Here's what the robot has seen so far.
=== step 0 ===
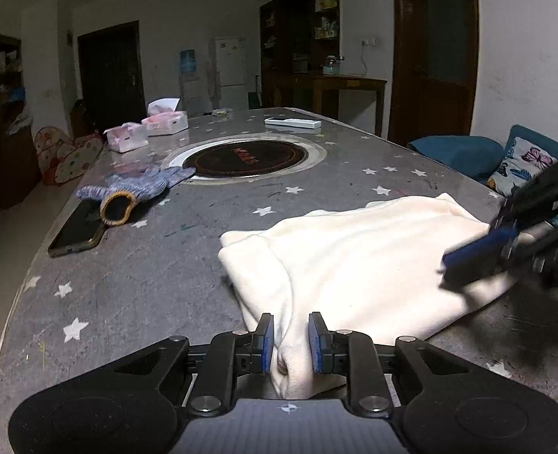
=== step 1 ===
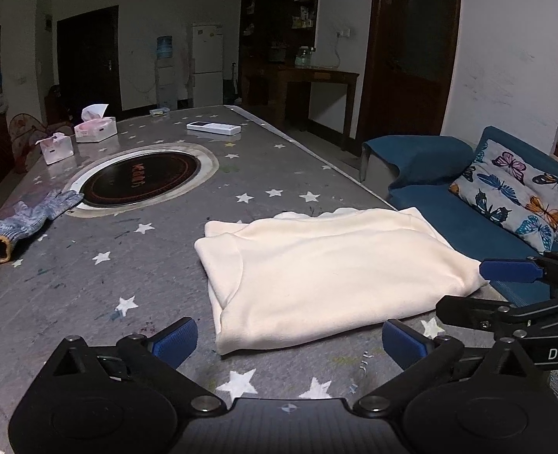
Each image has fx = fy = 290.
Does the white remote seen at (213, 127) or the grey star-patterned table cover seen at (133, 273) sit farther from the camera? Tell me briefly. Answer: My answer is the white remote.
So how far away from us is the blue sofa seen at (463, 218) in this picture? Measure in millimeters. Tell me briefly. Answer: It's roughly 1019 mm from the lens.
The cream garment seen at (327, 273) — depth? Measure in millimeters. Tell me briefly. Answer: 244 mm from the camera.
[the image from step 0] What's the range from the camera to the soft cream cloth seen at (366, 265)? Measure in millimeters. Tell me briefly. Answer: Roughly 200 mm from the viewpoint.
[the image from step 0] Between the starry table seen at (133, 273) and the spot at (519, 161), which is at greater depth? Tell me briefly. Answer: The spot at (519, 161) is the farther one.
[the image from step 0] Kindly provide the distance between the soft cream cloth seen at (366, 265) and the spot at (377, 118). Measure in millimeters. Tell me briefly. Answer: I'd say 2730 mm.
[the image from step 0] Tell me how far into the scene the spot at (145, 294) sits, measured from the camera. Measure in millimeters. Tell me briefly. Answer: The depth is 216 mm.
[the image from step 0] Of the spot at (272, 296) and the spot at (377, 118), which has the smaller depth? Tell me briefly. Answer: That would be the spot at (272, 296).
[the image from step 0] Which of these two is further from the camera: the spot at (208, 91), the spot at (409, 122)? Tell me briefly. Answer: That would be the spot at (208, 91).
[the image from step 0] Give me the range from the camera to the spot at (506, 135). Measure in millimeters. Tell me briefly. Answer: 1373 mm from the camera.
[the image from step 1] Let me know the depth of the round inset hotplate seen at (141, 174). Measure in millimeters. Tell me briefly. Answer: I'd estimate 484 mm.
